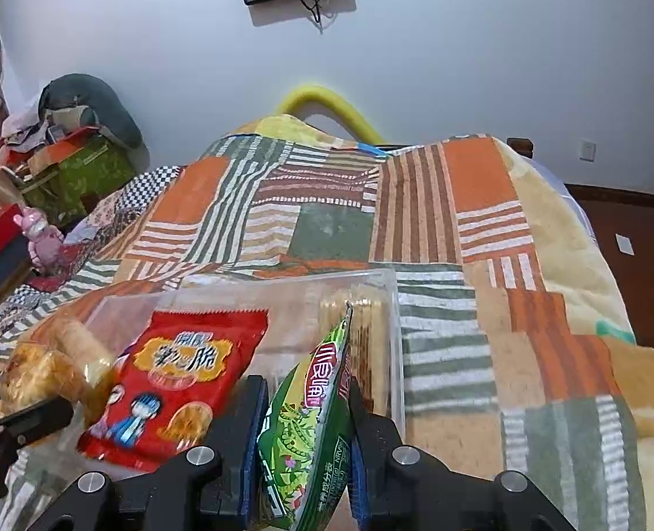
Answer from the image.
Q: Where in the image can you see the green snack packet?
A: (x=308, y=428)
Q: Give me the difference in range between the spot at (x=16, y=258) and the spot at (x=573, y=340), the first being farther. I need it in metres.
A: 0.595 m
